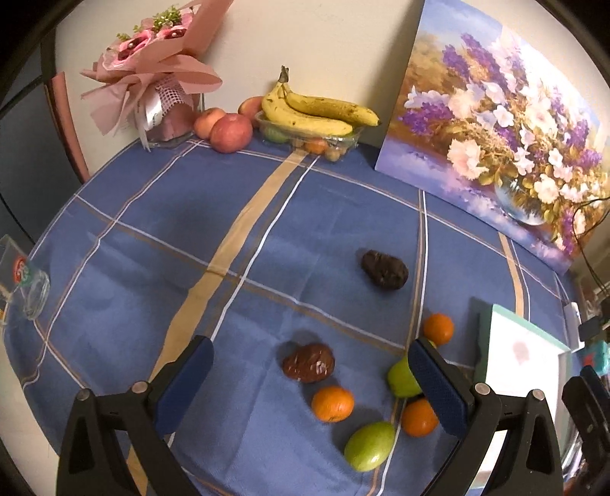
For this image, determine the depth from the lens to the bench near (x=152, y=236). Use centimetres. About 25.0 centimetres.
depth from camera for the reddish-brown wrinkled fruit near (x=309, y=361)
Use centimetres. About 18.1 centimetres.
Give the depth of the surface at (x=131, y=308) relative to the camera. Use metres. About 0.198 metres.
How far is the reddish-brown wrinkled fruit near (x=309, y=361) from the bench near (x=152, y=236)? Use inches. About 9.6 inches.
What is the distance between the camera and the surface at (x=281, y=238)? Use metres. About 0.271 metres.
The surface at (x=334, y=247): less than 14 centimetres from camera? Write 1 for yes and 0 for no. 0
